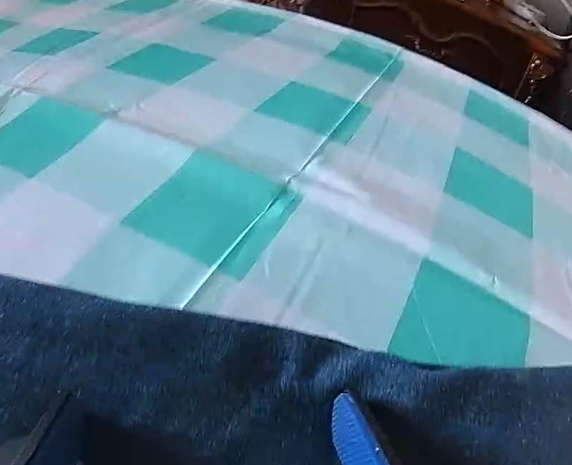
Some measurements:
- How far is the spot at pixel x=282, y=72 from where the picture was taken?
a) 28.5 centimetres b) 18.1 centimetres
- a
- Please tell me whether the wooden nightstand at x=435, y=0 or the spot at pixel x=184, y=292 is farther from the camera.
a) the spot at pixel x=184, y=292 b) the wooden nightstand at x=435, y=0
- b
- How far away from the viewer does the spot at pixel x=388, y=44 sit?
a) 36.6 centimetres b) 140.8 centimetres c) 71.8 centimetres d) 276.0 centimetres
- a
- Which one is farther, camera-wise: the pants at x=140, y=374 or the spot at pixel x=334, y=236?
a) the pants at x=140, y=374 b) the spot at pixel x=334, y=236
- b
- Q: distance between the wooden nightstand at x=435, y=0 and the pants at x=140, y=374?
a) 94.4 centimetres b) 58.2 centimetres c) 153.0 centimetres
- a
